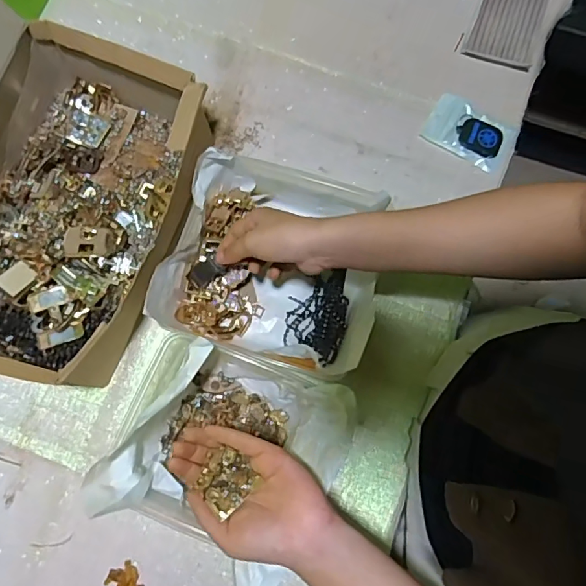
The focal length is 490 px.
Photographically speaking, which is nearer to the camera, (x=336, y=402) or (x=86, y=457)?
(x=336, y=402)

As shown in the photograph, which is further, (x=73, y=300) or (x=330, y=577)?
(x=73, y=300)

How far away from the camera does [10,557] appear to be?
48.5cm

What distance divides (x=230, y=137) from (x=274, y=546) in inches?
17.16

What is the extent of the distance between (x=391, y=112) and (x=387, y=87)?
3.3 centimetres

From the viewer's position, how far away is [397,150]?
58.4 cm

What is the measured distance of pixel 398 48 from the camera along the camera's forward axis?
0.60 meters

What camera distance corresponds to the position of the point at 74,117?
0.55 meters

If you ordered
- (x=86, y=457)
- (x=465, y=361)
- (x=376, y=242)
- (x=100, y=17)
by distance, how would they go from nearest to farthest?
(x=376, y=242)
(x=465, y=361)
(x=86, y=457)
(x=100, y=17)

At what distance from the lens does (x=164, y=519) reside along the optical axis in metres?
0.43

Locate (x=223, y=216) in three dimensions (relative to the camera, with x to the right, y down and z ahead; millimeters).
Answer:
(-74, -81, 512)

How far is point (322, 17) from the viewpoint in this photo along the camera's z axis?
1.976 feet

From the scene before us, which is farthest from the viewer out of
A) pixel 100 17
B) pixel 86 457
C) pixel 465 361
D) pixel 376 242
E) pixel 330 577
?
pixel 100 17

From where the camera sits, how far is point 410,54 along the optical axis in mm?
602

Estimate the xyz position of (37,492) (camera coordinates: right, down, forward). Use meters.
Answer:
(-0.262, 0.204, 0.497)

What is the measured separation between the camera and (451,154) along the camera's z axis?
578mm

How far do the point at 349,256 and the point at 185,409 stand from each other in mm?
239

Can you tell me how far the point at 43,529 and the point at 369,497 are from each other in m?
0.33

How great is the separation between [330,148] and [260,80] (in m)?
0.12

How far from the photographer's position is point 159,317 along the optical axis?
1.531 feet

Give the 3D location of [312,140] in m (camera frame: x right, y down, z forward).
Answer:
(0.023, -0.182, 0.586)

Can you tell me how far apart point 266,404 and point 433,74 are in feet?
1.46

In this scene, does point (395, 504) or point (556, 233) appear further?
point (395, 504)
